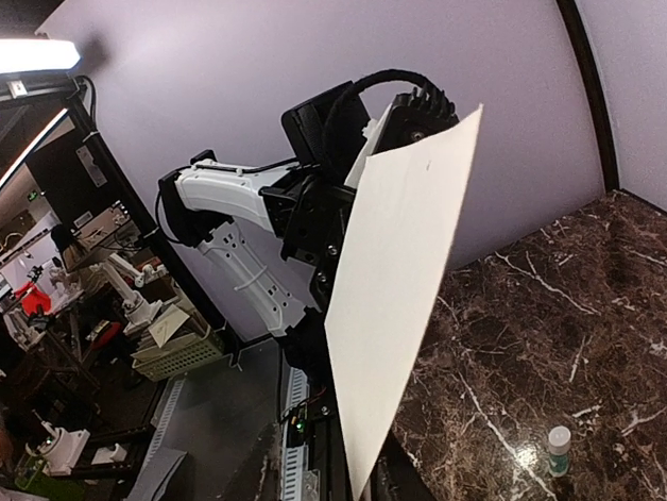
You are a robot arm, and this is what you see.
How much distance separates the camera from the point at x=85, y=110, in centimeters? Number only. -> 60.7
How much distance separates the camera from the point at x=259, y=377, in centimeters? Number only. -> 73.8
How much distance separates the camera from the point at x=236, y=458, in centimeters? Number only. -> 55.9
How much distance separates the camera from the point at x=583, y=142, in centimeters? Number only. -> 67.2
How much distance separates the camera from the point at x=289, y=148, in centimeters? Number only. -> 67.3
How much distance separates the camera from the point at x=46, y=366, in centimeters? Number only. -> 211.2
